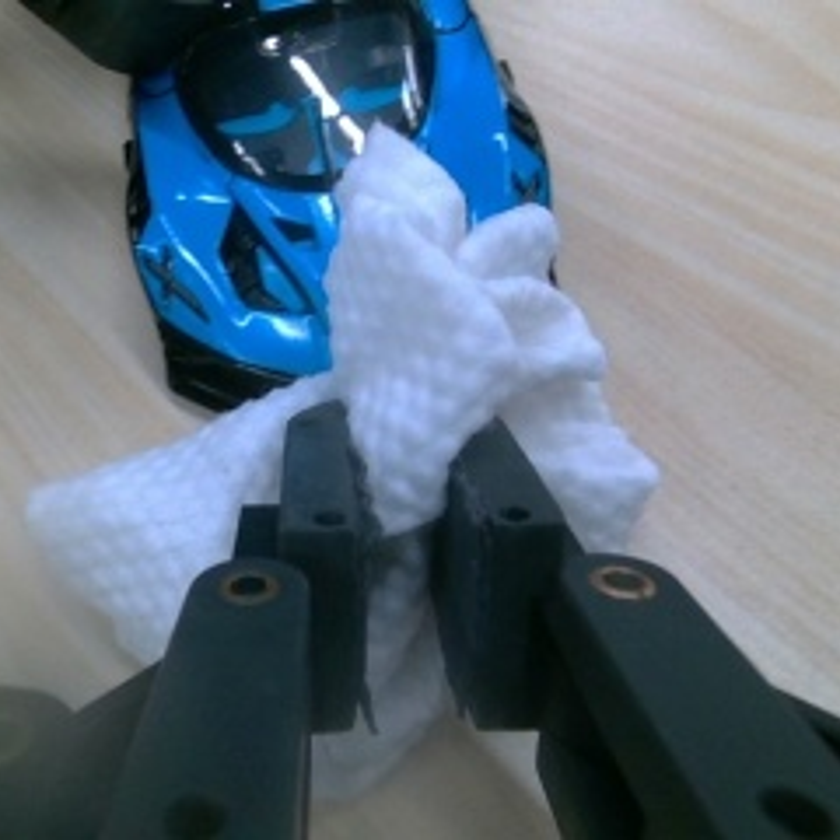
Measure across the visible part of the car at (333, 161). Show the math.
Physical span ~ 6.6 cm
Edge pixels: (130, 245), (513, 89)
Apparent span = sqrt((513 - 130)**2 + (245 - 89)**2) = 414 px
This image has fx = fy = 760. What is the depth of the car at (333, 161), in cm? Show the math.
Depth = focal length * physical span / apparent span = 760 * 6.6 / 414 = 12.1 cm
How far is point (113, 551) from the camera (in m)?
0.091
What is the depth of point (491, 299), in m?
0.083
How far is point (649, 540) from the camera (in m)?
0.111
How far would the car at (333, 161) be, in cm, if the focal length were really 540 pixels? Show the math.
Depth = focal length * physical span / apparent span = 540 * 6.6 / 414 = 8.6 cm
